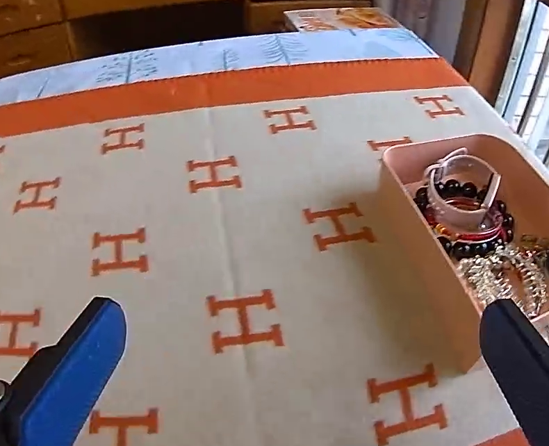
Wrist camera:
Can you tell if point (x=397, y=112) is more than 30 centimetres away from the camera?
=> yes
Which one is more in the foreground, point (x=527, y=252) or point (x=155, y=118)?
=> point (x=527, y=252)
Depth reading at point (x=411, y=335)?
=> approximately 26.8 centimetres
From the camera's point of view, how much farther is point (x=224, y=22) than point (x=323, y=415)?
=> approximately 80.5 centimetres
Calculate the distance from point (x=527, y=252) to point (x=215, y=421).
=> approximately 25.0 centimetres
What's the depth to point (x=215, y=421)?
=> approximately 23.3 centimetres
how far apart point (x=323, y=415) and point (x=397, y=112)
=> approximately 32.5 centimetres
